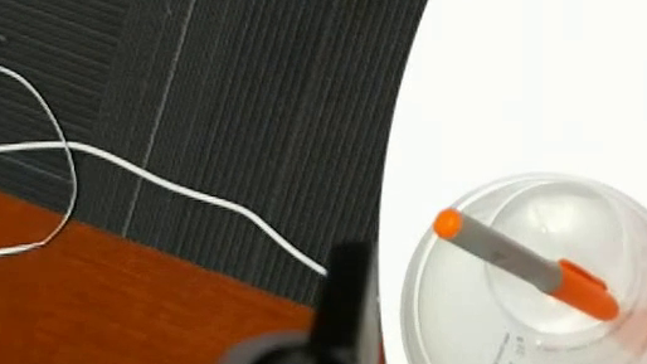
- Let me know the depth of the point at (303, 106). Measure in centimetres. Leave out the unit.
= 117.8
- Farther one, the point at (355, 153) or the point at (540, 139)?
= point at (355, 153)
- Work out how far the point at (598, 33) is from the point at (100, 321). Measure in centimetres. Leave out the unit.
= 103.5
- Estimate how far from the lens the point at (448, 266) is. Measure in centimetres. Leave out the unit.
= 32.0
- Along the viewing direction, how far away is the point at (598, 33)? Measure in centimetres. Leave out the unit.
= 37.8
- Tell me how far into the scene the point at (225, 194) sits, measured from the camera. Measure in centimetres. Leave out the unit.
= 122.1
